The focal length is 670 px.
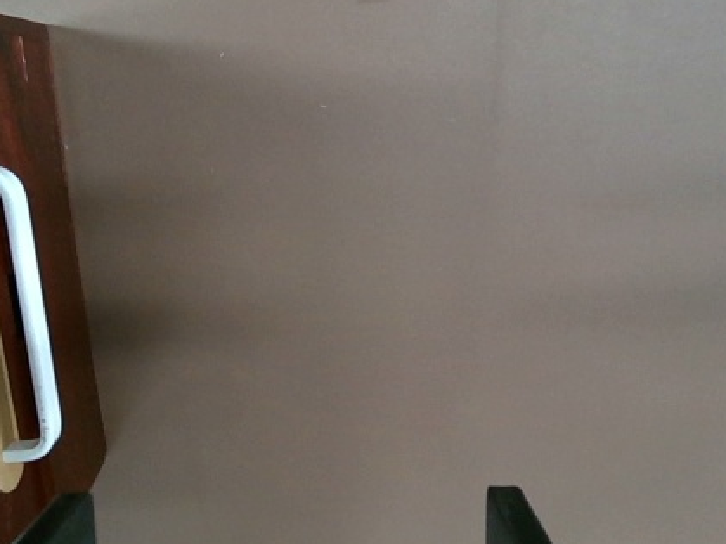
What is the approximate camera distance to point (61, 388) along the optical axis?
0.462 metres

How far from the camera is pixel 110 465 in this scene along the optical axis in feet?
1.836

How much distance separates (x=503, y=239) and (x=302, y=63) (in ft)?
0.666

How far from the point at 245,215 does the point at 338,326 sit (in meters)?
0.115

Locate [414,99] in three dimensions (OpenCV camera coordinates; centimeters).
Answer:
(3.8, -12.7, 49.2)

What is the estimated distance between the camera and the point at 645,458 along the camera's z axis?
0.591 m

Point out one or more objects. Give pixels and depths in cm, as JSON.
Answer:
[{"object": "handle", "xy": [28, 314], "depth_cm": 37.1}]

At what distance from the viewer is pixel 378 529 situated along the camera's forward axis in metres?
0.594

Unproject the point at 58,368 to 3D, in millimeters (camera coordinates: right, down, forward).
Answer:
(-211, 66, 456)

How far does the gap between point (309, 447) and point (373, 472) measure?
0.195 ft

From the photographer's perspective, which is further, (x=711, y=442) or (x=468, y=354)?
(x=711, y=442)

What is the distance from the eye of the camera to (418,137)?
50.0 cm

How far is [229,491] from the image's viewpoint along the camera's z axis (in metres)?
0.573

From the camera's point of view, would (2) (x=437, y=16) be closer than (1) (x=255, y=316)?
Yes

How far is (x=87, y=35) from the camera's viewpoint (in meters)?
0.463

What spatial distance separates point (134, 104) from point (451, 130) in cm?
23.3

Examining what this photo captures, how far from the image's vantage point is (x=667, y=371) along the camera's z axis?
56.9cm

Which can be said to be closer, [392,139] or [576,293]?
[392,139]
